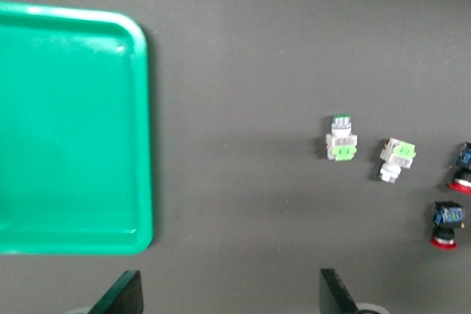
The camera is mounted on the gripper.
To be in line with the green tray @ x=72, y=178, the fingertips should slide 25.2 cm to the left.
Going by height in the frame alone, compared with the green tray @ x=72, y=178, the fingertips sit lower.
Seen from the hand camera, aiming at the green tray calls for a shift up.
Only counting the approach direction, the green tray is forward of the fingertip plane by 28.7 cm.
